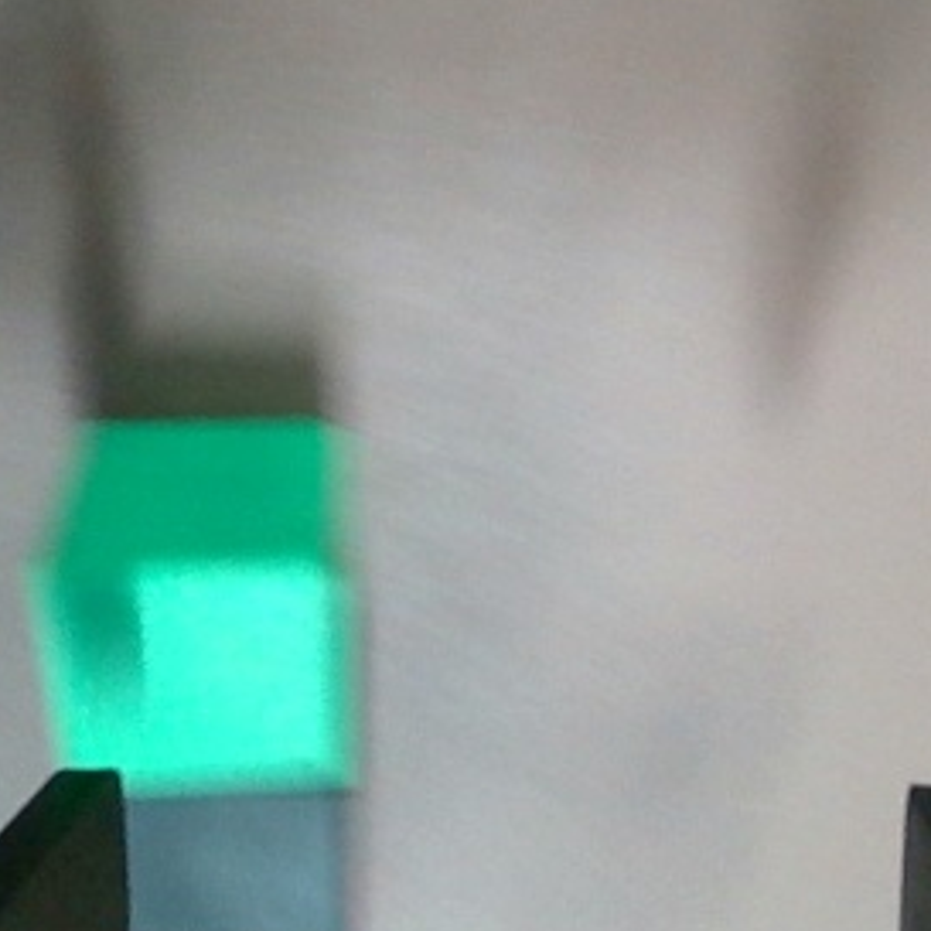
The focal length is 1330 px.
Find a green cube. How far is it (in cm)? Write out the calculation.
Pixel: (192, 595)
Edges: (35, 610), (352, 601)
Apparent span = sqrt((352 - 35)^2 + (610 - 601)^2) = 317 px
Actual span ≈ 3.7 cm
Distance from the camera = focal length * actual span / apparent span = 1330 * 3.7 / 317 = 15.5 cm
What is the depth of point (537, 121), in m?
0.176
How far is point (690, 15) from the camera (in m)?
0.172
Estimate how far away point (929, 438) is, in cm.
20.7
